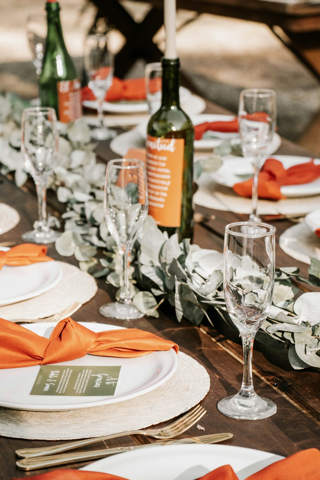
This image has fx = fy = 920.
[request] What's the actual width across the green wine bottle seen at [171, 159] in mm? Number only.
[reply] 63
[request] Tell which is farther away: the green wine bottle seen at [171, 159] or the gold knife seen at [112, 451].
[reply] green wine bottle
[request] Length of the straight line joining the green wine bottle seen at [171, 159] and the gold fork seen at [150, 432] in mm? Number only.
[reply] 451
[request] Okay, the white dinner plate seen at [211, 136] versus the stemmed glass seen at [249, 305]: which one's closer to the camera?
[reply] stemmed glass
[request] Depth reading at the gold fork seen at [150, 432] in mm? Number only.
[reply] 911
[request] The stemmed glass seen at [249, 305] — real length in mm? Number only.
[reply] 200
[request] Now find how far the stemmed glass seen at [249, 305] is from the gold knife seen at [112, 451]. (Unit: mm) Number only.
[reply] 201
